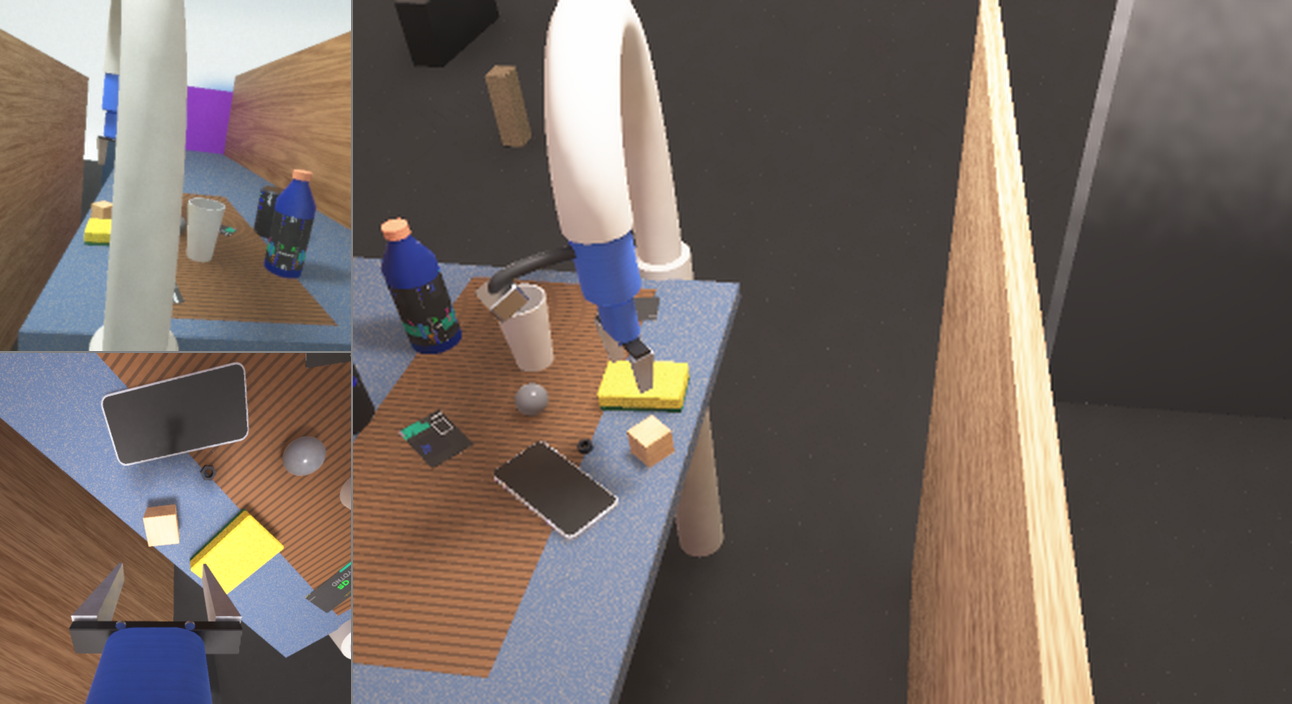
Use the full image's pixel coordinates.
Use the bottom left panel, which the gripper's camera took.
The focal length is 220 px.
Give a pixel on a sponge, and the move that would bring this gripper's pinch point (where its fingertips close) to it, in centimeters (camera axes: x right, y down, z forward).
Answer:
(236, 550), offset (8.6, -0.6, 10.2)

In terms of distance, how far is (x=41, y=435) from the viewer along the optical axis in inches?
9.47

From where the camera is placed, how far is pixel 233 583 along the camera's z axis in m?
0.292

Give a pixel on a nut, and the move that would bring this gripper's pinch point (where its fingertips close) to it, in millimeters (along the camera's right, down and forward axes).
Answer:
[211,475], offset (52, -96, 85)

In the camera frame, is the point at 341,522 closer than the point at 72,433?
No

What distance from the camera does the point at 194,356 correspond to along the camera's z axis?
0.211m

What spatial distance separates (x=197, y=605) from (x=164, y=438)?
1.156 meters

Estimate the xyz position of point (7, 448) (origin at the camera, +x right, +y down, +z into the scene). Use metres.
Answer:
(-0.557, -0.263, 0.712)

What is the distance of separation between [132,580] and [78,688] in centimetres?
35.6

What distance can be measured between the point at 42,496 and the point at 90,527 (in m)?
0.175

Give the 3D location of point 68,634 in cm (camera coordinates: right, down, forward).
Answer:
(-22.3, 22.2, 44.9)

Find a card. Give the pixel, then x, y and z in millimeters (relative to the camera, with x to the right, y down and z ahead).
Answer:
[340,587], at (249, 89, 328)

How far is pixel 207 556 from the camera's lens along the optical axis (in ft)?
0.897

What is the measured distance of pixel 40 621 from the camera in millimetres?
427

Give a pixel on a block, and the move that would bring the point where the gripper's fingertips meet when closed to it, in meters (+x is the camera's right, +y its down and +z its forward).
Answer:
(162, 525), offset (-0.006, -0.037, 0.077)

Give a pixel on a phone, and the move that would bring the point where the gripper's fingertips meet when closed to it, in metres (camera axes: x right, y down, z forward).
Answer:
(178, 414), offset (0.013, -0.152, 0.056)

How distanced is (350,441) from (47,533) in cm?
66.1

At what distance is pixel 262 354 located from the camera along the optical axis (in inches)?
8.29

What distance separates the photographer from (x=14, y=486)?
0.622 meters

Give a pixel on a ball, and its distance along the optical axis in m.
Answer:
(303, 455), 0.214 m

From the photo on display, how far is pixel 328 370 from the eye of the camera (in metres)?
0.216

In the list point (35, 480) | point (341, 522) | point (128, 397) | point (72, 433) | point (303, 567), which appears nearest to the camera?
point (128, 397)

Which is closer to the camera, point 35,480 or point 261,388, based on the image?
point 261,388
